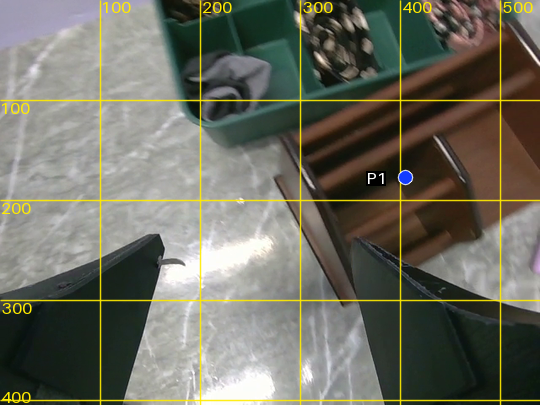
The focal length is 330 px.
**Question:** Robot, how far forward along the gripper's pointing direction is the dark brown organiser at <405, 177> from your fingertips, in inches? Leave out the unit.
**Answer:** 5.4

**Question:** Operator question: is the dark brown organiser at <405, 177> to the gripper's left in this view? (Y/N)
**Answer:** N

